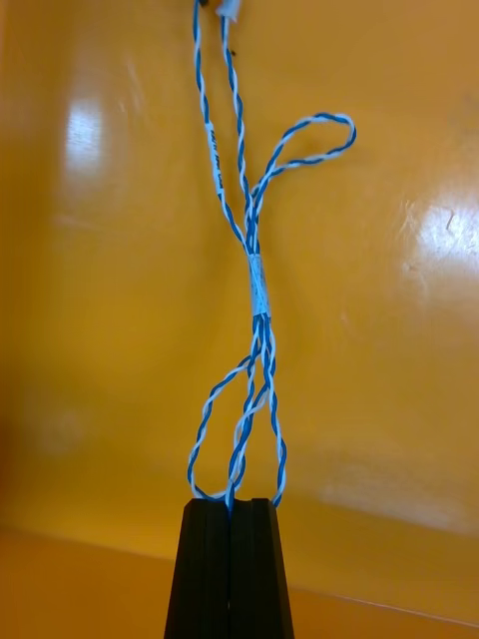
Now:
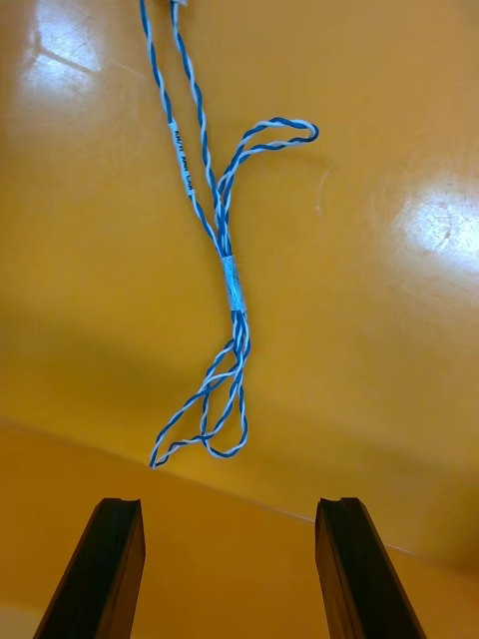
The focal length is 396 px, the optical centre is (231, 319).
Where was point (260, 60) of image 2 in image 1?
[273, 197]
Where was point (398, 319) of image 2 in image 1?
[435, 403]
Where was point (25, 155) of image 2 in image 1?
[72, 306]
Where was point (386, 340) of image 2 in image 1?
[426, 425]
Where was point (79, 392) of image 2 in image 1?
[140, 507]
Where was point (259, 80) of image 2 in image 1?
[274, 214]
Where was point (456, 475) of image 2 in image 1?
out of view
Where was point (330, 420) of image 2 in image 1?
[383, 506]
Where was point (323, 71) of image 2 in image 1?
[331, 197]
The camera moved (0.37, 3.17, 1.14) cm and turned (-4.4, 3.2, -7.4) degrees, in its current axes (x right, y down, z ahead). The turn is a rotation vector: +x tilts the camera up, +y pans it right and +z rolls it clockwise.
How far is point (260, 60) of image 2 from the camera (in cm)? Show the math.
Match in image 1: (273, 197)
Lens distortion: small
Corrected for the turn = (273, 197) rotated by (4.4, -3.2, 7.4) degrees = (269, 169)
Shift in y = 169 − 60 = 109 px
Pixels from centre = 169 − 319 = -150 px
Depth = (focal length × move down − pixels from centre × move ahead) ÷ shift = (396 × 3.17 − (-150) × 1.14) ÷ 109 = (1255.32 − (-171)) ÷ 109 = 1426.32 ÷ 109 = 13.1 cm
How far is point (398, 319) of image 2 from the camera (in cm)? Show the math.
Match in image 1: (435, 403)
Lens distortion: small
Corrected for the turn = (435, 403) rotated by (4.4, -3.2, 7.4) degrees = (395, 393)
Shift in y = 393 − 319 = 74 px
Pixels from centre = 393 − 319 = 74 px
Depth = (focal length × move down − pixels from centre × move ahead) ÷ shift = (396 × 3.17 − 74 × 1.14) ÷ 74 = (1255.32 − 84.36) ÷ 74 = 1170.96 ÷ 74 = 15.8 cm
